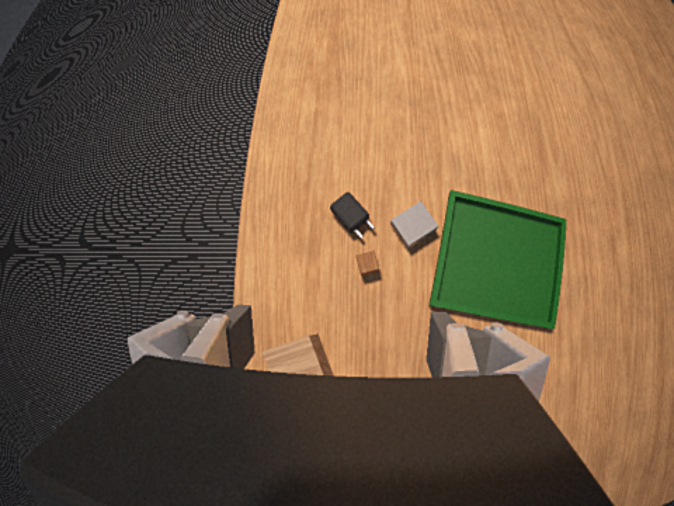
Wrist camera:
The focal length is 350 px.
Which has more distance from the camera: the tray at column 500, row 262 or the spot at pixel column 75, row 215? the spot at pixel column 75, row 215
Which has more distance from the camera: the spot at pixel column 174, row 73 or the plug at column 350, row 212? the spot at pixel column 174, row 73
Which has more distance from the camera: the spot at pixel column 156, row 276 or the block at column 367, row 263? the spot at pixel column 156, row 276
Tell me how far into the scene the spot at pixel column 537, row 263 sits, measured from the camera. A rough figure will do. 41 cm
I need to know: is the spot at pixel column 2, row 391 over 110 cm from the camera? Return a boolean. true
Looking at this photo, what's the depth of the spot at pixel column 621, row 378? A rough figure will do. 36 cm
